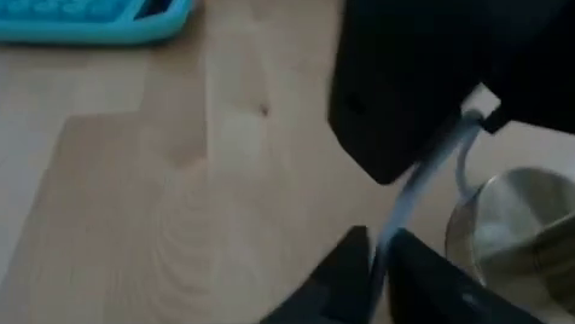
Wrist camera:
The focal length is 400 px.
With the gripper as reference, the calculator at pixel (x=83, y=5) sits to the left.
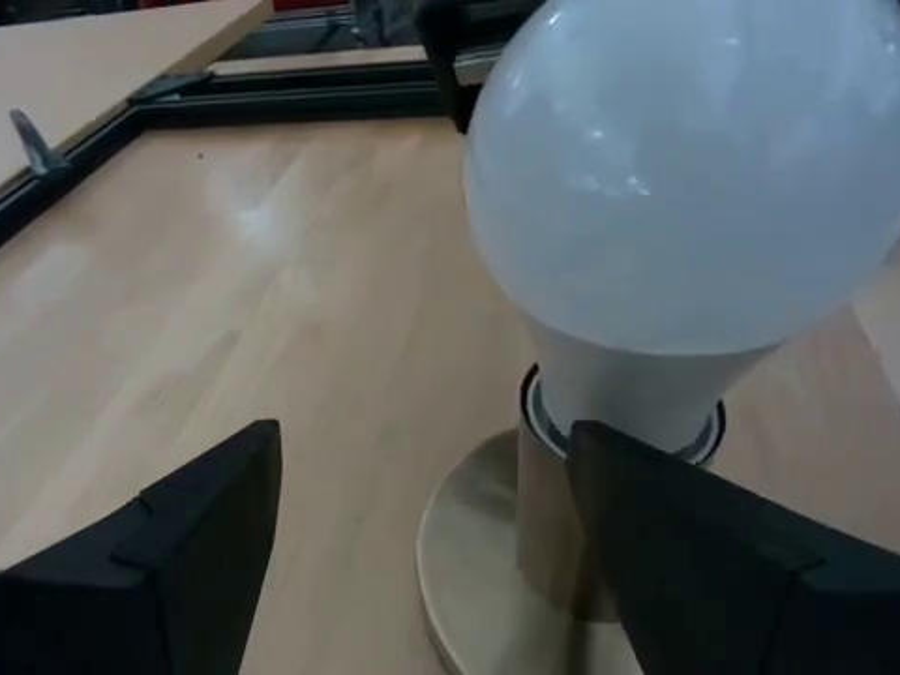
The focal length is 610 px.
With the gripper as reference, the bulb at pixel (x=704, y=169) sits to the right.
